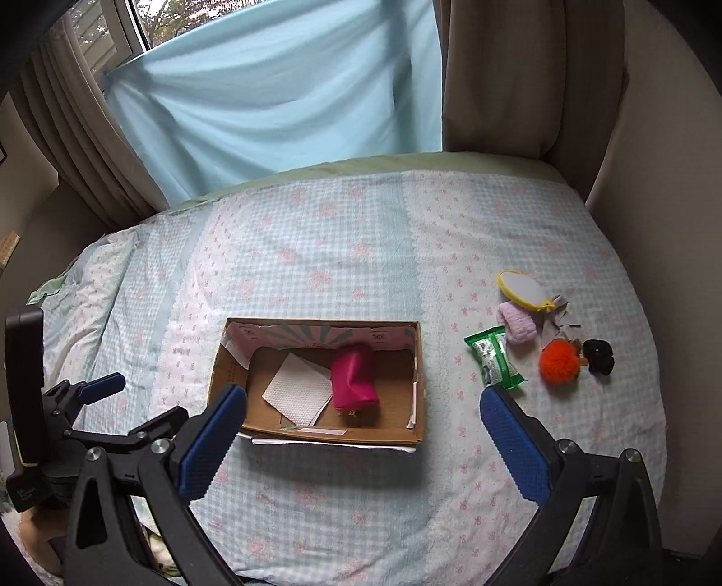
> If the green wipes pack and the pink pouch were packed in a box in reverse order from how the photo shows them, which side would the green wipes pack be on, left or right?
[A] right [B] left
B
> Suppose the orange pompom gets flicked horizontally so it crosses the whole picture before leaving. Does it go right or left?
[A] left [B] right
A
